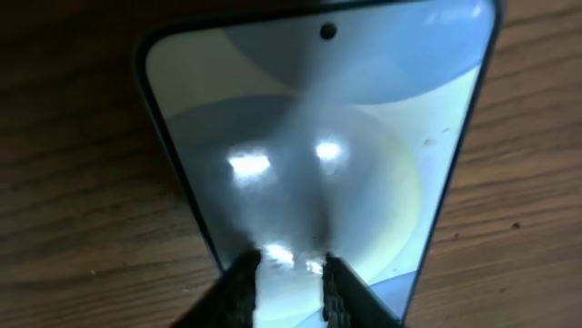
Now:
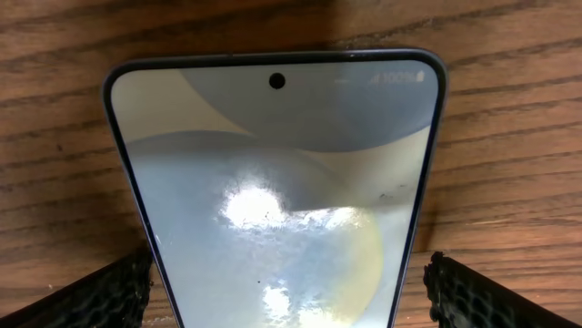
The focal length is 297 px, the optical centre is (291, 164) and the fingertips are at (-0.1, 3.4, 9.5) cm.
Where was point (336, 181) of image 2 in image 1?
[384, 133]
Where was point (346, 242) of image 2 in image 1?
[389, 191]
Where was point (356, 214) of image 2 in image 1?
[401, 163]
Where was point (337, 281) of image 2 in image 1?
[379, 228]
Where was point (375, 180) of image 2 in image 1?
[422, 127]
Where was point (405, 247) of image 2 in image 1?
[442, 187]
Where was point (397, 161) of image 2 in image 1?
[445, 105]
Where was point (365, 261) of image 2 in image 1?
[405, 206]
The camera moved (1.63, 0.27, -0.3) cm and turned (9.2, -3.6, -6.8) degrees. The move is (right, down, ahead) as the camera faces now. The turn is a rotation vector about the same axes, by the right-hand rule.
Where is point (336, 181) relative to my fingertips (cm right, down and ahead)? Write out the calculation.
Same point in image 1: (384, 133)
Lens distortion: small
With the camera's turn undone = (384, 133) rotated by (-9.2, 3.6, 6.8) degrees = (405, 193)
Parallax in x = 405 - 336 = 69 px
Pixels from centre = 405 - 291 = 114 px
Depth = (focal length * move right - pixels from centre * move ahead) / parallax = (297 * 1.63 - 114 * (-0.3)) / 69 = (484.11 - (-34.2)) / 69 = 518.31 / 69 = 7.5 cm
Right of the camera = (x - centre x) * depth / focal length = (336 - 291) * 7.5 / 297 = 1.1 cm
Down from the camera = (y - centre y) * depth / focal length = (181 - 164) * 7.5 / 297 = 0.4 cm
From the fingertips = (right, down, depth) - fingertips = (1.1, 0.4, 7.5) - (-0.1, 3.4, 9.5) = (1.2, -3.0, -2.0) cm
Is that point where the fingertips would close? no
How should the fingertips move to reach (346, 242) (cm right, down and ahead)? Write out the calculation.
Same point in image 1: (389, 191)
Lens distortion: small
With the camera's turn undone = (389, 191) rotated by (-9.2, 3.6, 6.8) degrees = (407, 255)
Parallax in x = 407 - 346 = 61 px
Pixels from centre = 407 - 291 = 116 px
Depth = (focal length * move right - pixels from centre * move ahead) / parallax = (297 * 1.63 - 116 * (-0.3)) / 61 = (484.11 - (-34.8)) / 61 = 518.91 / 61 = 8.5 cm
Right of the camera = (x - centre x) * depth / focal length = (346 - 291) * 8.5 / 297 = 1.6 cm
Down from the camera = (y - centre y) * depth / focal length = (242 - 164) * 8.5 / 297 = 2.2 cm
From the fingertips = (right, down, depth) - fingertips = (1.6, 2.2, 8.5) - (-0.1, 3.4, 9.5) = (1.7, -1.2, -1.0) cm
Is that point where the fingertips would close? maybe
